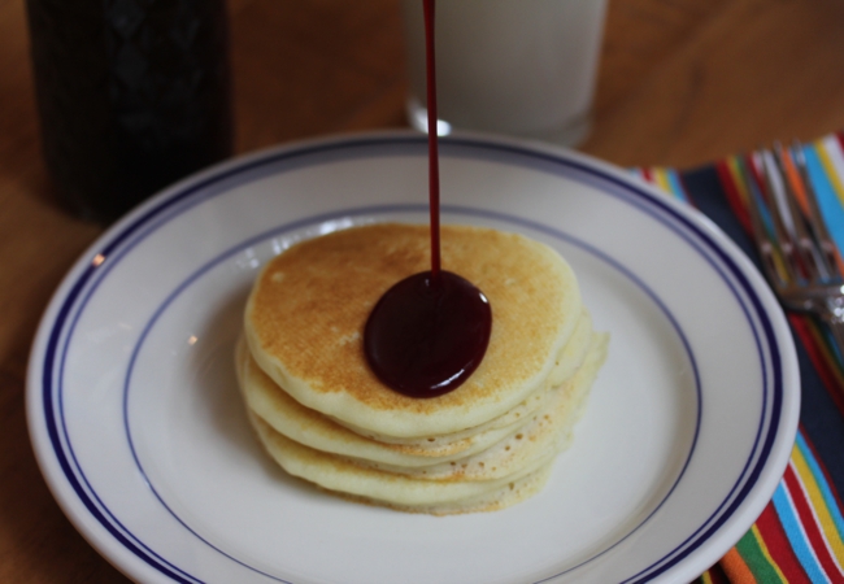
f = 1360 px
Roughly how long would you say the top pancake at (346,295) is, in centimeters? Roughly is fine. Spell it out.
ten centimetres

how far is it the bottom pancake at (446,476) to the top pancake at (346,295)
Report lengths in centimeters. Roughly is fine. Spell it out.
seven centimetres

